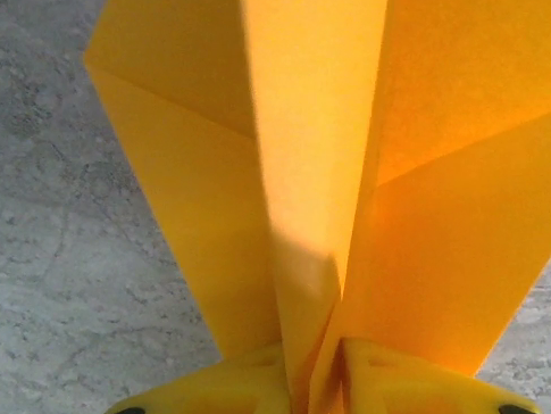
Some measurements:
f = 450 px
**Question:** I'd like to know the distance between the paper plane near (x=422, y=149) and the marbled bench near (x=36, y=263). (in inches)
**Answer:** 3.2 inches.

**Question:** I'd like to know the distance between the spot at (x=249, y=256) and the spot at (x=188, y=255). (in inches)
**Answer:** 0.5 inches.

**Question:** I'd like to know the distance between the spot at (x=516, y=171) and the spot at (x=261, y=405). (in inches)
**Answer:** 2.5 inches.

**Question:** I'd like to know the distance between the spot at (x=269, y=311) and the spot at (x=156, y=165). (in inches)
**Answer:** 1.4 inches.

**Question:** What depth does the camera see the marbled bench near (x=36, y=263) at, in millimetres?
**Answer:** 95 millimetres.

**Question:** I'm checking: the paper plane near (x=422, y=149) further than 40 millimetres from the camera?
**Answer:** Yes.

